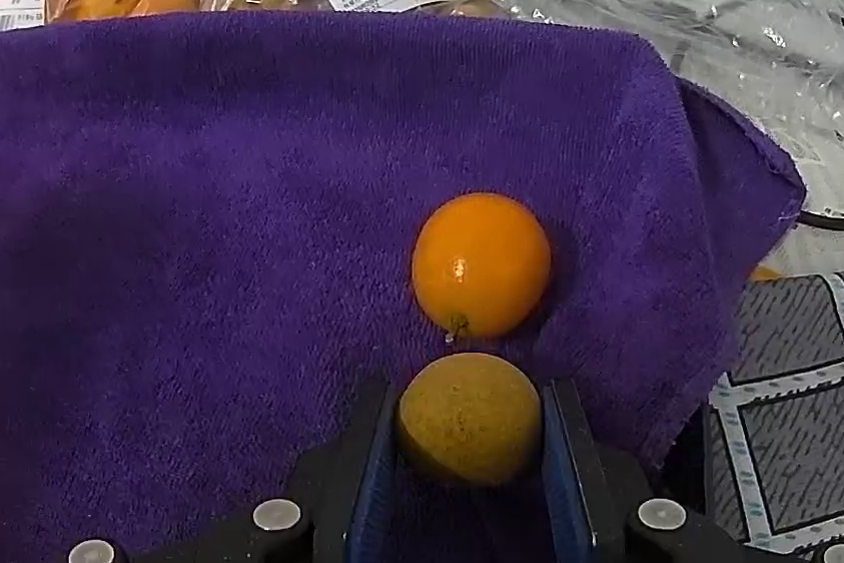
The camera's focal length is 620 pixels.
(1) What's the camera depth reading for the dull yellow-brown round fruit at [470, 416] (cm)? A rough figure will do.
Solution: 10 cm
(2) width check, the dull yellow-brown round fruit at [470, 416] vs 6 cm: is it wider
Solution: no
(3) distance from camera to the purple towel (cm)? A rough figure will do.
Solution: 17 cm
